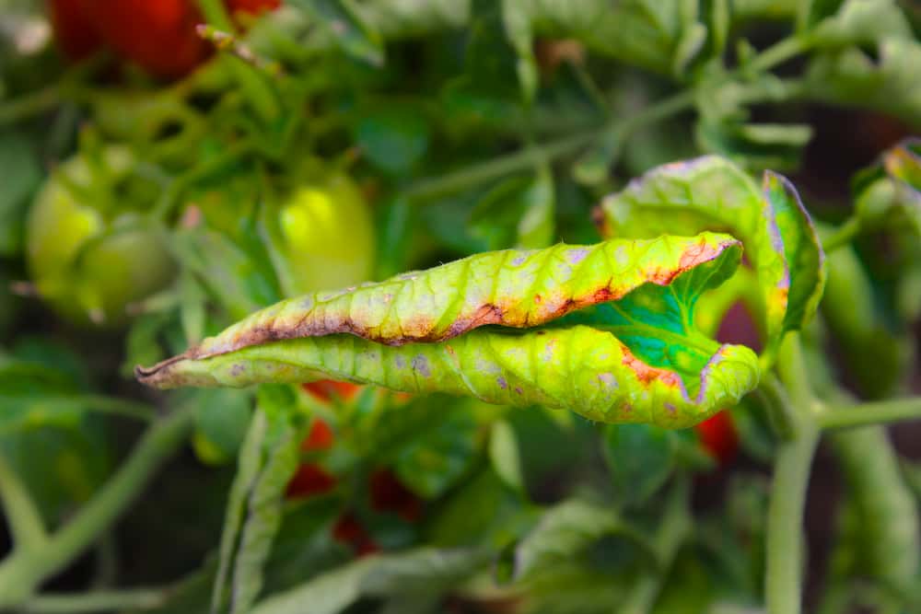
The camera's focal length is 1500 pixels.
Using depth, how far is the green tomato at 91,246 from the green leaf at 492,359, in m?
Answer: About 0.150 metres, straight-line.
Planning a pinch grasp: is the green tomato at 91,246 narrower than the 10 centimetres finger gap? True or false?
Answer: true
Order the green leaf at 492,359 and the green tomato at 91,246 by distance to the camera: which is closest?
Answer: That would be the green leaf.
